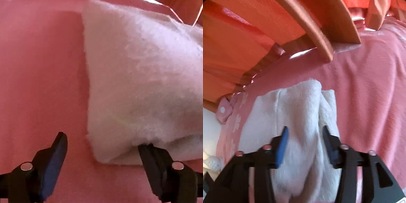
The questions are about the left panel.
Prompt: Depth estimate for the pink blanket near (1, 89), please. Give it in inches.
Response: Its depth is about 6.7 in.

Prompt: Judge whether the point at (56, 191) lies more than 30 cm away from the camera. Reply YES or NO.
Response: NO

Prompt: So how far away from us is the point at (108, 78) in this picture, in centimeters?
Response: 13.9 cm from the camera.

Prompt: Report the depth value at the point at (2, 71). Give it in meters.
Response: Somewhere near 0.184 m.

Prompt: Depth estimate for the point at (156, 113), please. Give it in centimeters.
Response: I'd estimate 11.0 cm.

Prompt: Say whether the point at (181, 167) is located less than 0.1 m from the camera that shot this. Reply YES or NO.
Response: YES

